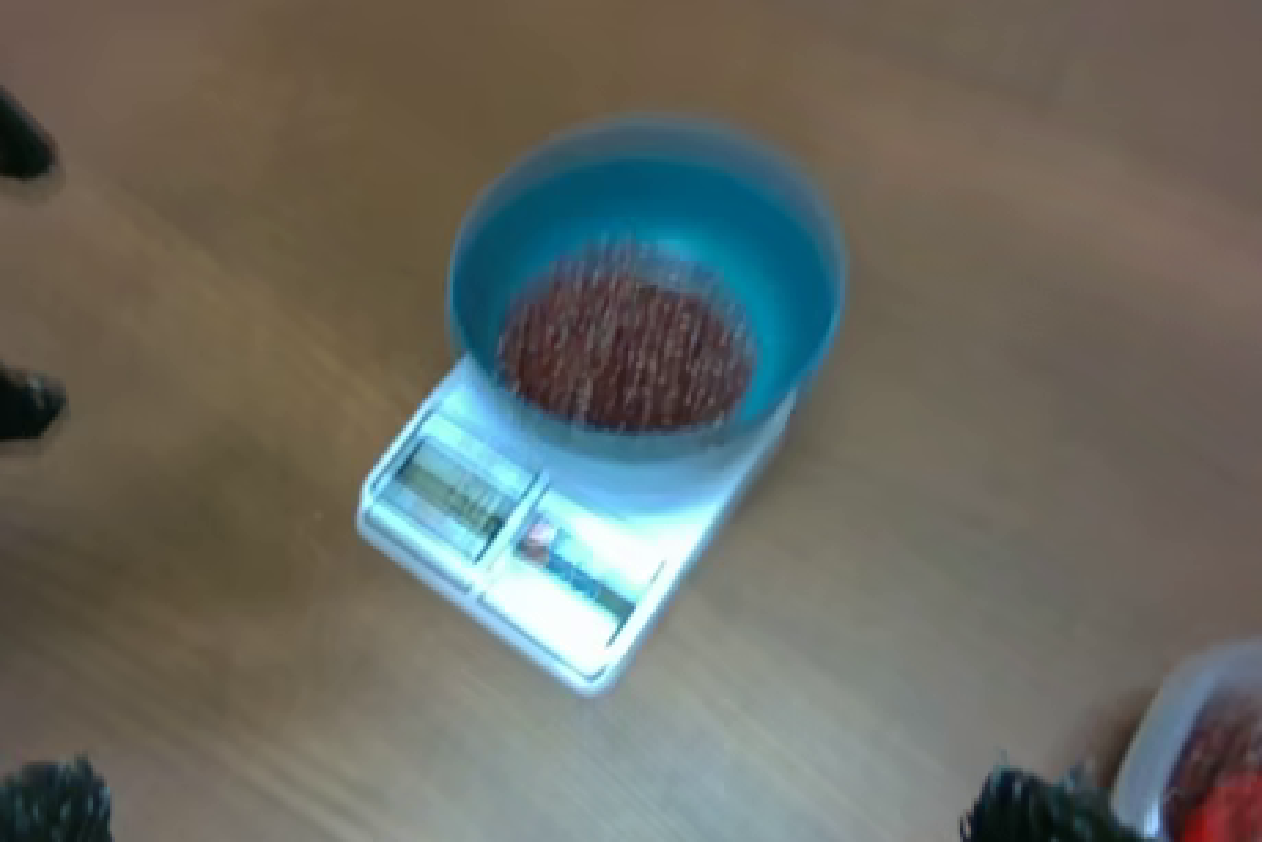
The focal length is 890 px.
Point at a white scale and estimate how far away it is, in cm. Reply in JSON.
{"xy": [558, 536], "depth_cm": 42.2}
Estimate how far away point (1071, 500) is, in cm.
42.8
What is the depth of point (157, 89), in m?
0.606
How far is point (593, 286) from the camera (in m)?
0.440
